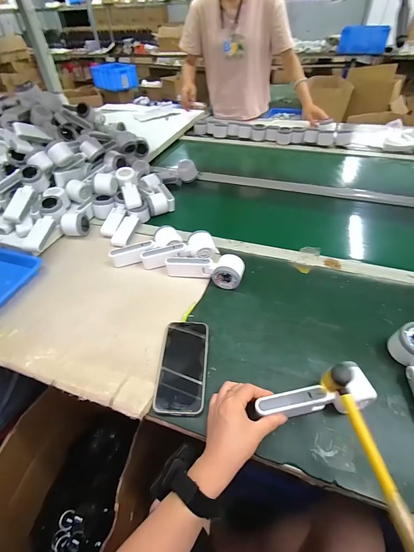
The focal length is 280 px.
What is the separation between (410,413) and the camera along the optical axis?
40.6cm

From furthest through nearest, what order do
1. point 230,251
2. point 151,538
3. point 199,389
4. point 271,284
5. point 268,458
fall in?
point 230,251 → point 271,284 → point 199,389 → point 268,458 → point 151,538

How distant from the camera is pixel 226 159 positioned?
1.54 m

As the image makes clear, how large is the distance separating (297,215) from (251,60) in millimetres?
772

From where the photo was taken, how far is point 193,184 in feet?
3.28

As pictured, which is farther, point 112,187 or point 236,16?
point 236,16

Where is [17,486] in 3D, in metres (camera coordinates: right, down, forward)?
(-0.493, 0.547, 0.720)

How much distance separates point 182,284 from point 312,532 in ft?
1.79

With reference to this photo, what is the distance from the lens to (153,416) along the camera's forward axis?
42.2 cm

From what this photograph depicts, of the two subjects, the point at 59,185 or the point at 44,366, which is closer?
the point at 44,366

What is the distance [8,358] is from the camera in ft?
1.63

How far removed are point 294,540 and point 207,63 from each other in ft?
6.22

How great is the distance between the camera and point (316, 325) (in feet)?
1.73

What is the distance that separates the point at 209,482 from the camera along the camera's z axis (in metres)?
0.32

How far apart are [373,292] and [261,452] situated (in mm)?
392

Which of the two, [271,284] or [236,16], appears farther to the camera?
[236,16]

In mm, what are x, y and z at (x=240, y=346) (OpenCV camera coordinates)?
(59, 126, 492)

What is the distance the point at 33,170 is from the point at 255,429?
806 mm

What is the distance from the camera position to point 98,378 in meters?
0.47

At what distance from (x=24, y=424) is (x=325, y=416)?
761 millimetres

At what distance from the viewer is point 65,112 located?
0.98 meters

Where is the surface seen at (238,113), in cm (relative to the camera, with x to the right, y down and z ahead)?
(16.3, -84.8, 144.6)

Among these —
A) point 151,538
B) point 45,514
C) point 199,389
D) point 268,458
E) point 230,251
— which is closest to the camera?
point 151,538
